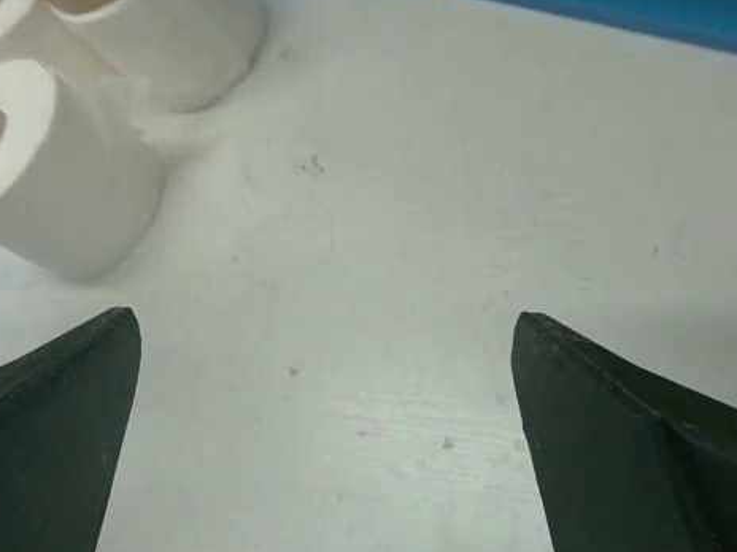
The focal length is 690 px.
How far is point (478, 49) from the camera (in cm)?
40.7
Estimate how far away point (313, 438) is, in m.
0.351
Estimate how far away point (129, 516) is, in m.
0.379
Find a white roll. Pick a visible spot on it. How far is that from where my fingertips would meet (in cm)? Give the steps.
Where the fingertips would meet: pixel (323, 323), depth ≈ 14.9 cm
White roll: pixel (42, 172), depth ≈ 38.8 cm
Ahead = object depth − fingertip depth = 38.8 − 14.9 = 23.9 cm
Right of the fingertips ≈ -16.4 cm
Down from the fingertips ≈ -5.6 cm
Total distance = √(ahead² + right² + down²) = √(23.9² + (-16.4)² + (-5.6)²) = 29.5 cm
